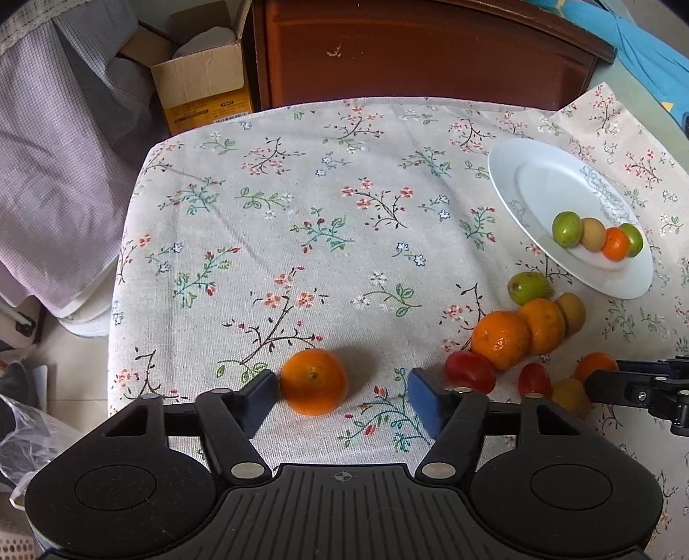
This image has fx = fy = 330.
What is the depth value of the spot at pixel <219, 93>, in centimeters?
approximately 37.3 cm

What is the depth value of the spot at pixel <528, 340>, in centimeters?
approximately 16.2 cm

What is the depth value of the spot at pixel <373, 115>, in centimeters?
approximately 31.1 cm

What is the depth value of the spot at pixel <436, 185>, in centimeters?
approximately 25.6 cm

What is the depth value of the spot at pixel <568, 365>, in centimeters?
approximately 17.4 cm

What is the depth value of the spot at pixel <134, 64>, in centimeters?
approximately 29.6 cm

